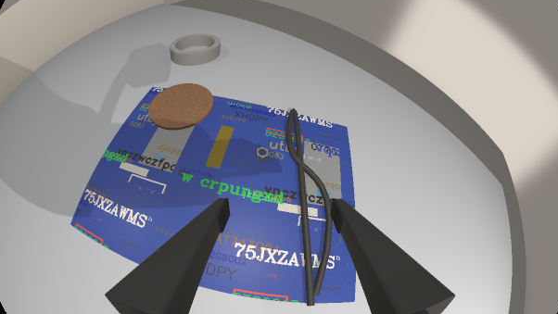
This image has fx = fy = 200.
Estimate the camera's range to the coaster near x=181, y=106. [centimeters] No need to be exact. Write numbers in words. Twenty-three centimetres
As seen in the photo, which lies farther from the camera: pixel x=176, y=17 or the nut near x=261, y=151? Pixel x=176, y=17
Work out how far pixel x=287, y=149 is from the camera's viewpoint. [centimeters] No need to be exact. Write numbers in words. Twenty-three centimetres
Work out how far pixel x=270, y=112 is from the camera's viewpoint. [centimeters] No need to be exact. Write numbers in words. Twenty-six centimetres
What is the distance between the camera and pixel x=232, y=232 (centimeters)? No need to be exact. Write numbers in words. Seventeen centimetres
